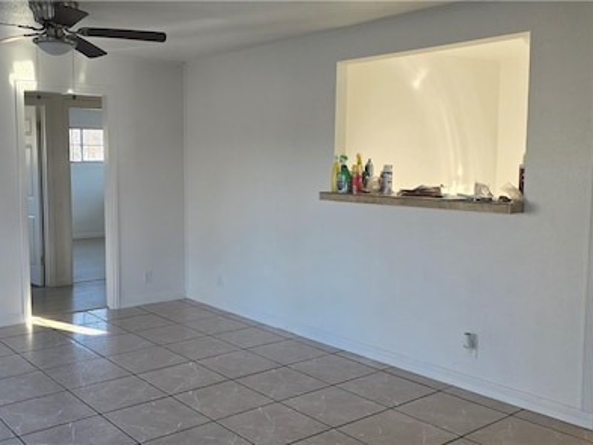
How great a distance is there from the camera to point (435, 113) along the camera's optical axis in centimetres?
530

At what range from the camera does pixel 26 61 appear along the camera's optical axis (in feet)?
15.1

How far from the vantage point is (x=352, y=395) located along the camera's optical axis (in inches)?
139

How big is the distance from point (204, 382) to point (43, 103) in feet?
12.1

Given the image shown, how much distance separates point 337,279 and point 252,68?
1.82 metres

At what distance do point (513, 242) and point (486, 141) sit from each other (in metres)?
2.65

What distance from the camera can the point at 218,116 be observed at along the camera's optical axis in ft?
17.5

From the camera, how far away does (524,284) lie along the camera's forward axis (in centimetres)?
341

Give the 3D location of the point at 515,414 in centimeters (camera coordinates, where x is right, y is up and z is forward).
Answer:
(112, -99, 335)

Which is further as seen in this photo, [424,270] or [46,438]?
[424,270]

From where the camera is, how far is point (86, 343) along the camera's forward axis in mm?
4370

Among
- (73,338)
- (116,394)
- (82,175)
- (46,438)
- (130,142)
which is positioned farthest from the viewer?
(82,175)

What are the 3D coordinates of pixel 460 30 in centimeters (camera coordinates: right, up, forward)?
(91, 106, 358)

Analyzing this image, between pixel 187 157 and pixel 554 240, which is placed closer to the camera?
pixel 554 240

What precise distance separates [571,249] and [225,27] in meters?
2.49

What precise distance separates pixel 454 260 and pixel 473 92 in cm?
248

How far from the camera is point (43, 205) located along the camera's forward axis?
6.13 m

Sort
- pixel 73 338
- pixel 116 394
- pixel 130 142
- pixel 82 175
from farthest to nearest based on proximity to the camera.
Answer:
pixel 82 175 > pixel 130 142 > pixel 73 338 > pixel 116 394

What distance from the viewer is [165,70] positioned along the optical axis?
5479 millimetres

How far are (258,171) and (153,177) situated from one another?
110cm

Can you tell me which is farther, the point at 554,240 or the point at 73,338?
the point at 73,338

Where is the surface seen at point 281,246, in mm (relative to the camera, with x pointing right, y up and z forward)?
(-120, -185, 4837)

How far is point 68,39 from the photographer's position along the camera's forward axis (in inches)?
131
